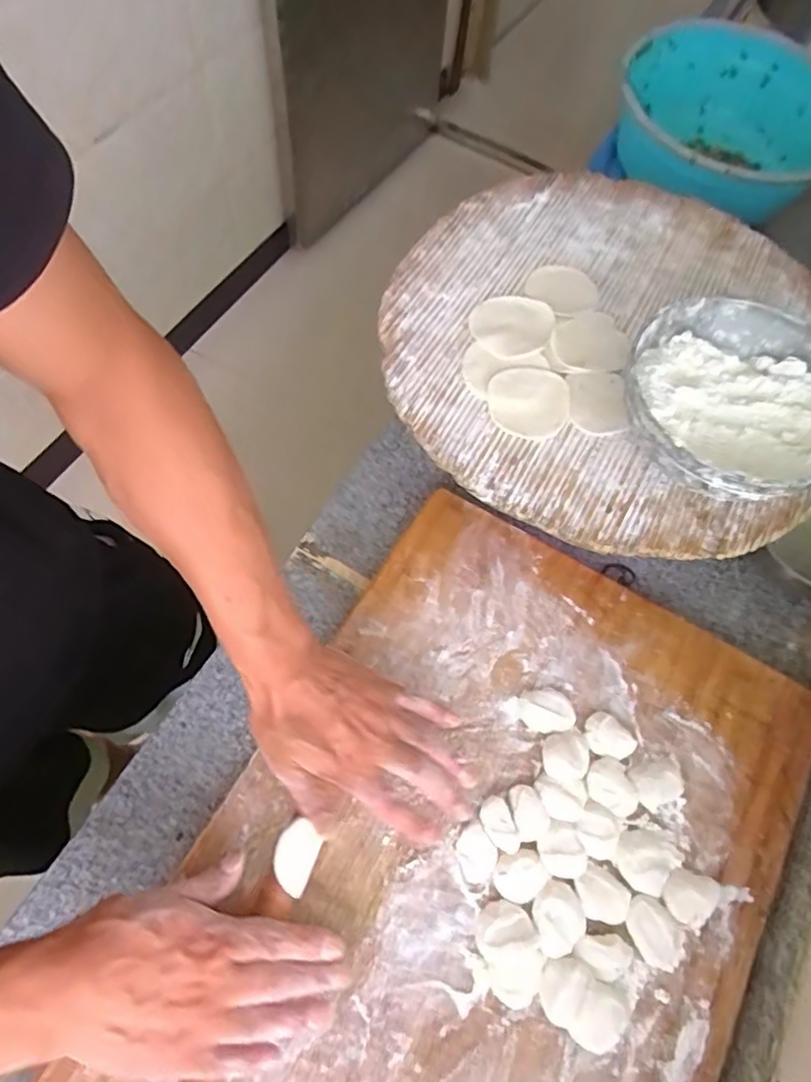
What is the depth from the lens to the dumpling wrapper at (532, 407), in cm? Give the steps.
Edges: (486, 403), (570, 403)
True span across the line of sight ≈ 7.1 cm
Apparent span = 570 - 486 = 84 px
Focal length ≈ 630 px
Distance = focal length × true span / apparent span = 630 × 7.1 / 84 = 53.2 cm
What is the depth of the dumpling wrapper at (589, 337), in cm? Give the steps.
Edges: (549, 344), (629, 344)
True span across the line of sight ≈ 7.2 cm
Apparent span = 629 - 549 = 80 px
Distance = focal length × true span / apparent span = 630 × 7.2 / 80 = 56.7 cm
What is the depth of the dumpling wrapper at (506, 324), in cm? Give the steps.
Edges: (467, 324), (554, 324)
True span across the line of sight ≈ 7.8 cm
Apparent span = 554 - 467 = 87 px
Distance = focal length × true span / apparent span = 630 × 7.8 / 87 = 56.5 cm
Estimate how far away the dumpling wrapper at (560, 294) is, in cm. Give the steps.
Edges: (522, 290), (597, 290)
True span across the line of sight ≈ 7.1 cm
Apparent span = 597 - 522 = 75 px
Distance = focal length × true span / apparent span = 630 × 7.1 / 75 = 59.6 cm
